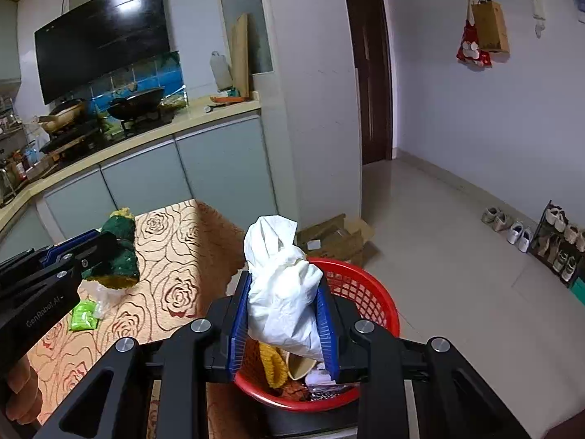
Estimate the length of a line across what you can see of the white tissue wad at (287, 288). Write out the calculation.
Actual span ≈ 2.8 cm
Opposite edges: (250, 288), (317, 288)
Span in the image = 317 − 250 = 67 px
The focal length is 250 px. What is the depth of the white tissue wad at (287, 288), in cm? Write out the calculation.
Distance from the camera = focal length × actual span / span in the image = 250 × 2.8 / 67 = 10.4 cm
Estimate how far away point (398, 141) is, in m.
2.112
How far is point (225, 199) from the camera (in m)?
1.172
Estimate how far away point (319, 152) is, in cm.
92.9
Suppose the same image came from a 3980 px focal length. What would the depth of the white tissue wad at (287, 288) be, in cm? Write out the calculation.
Distance from the camera = focal length × actual span / span in the image = 3980 × 2.8 / 67 = 166.3 cm
